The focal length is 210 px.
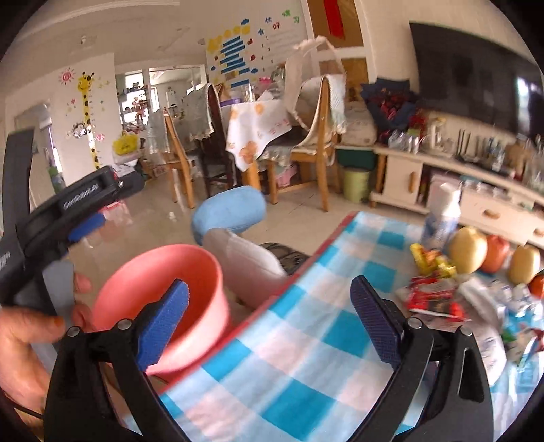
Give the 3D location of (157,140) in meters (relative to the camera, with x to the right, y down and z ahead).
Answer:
(-0.966, -0.711, 1.522)

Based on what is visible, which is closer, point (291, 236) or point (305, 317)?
point (305, 317)

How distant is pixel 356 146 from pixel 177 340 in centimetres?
149.7

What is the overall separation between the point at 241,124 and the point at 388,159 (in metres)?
0.959

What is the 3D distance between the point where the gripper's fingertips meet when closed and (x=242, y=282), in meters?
0.257

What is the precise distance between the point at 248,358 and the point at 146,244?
56.74 inches

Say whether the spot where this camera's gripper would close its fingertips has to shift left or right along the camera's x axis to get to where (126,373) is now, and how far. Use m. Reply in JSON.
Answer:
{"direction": "left", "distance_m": 0.045}

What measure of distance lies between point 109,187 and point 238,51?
2.480 metres

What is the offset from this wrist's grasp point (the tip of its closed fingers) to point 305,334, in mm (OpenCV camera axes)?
(43, 100, 95)

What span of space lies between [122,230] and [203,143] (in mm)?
1121

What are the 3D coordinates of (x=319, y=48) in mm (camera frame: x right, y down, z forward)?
(415, -1441, 1239)

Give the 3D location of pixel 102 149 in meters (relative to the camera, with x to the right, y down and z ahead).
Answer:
(-2.453, -1.075, 2.190)

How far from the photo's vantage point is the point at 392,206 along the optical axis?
132.7cm

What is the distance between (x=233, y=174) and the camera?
57.21 inches

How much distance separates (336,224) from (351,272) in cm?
101.9

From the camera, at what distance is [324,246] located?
1.209 ft

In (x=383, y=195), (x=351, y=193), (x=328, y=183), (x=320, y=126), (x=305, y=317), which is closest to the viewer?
(x=305, y=317)

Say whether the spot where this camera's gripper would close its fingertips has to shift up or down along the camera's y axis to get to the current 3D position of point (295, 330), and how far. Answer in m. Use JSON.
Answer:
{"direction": "down", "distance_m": 0.097}

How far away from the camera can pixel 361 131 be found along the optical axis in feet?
4.241

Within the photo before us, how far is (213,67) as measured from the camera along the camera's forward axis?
204.6cm

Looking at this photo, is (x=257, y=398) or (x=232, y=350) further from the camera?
(x=232, y=350)

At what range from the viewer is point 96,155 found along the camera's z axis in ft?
7.036

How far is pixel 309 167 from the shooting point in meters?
1.887

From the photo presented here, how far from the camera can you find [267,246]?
0.710 meters

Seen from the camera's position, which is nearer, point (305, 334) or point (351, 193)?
point (305, 334)

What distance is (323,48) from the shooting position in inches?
48.08

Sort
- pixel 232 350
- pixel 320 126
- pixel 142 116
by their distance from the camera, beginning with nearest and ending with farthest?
pixel 232 350 → pixel 320 126 → pixel 142 116
